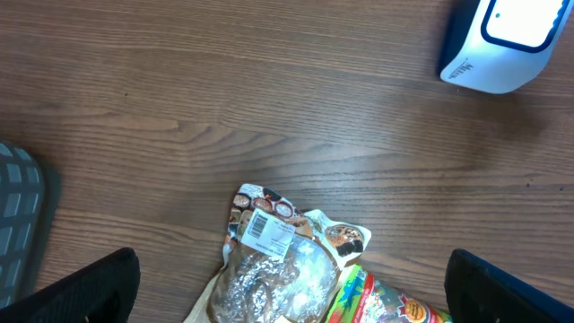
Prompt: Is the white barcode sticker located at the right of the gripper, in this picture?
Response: No

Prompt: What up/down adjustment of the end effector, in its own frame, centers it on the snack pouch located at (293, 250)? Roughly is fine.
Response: It's 14 centimetres down in the gripper's frame.

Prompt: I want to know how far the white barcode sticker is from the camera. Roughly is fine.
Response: Somewhere near 31 centimetres.

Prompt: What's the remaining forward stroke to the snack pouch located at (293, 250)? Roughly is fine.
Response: It's 16 centimetres.

